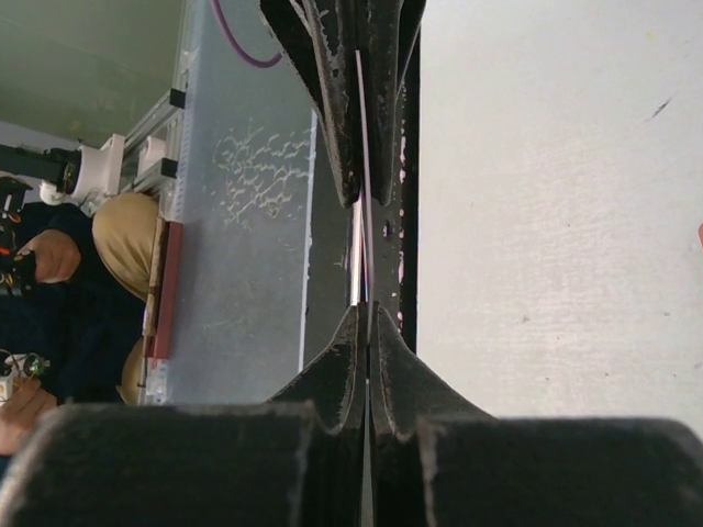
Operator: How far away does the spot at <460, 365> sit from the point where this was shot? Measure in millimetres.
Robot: ~311 millimetres
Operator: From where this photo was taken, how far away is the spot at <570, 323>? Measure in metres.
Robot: ~0.257 metres
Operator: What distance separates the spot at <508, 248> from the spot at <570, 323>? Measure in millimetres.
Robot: ~62 millimetres
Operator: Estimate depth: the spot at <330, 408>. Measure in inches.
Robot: ~3.0 inches
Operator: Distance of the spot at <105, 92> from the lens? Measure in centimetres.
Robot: ~163.9 centimetres
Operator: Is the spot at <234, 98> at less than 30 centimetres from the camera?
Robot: No
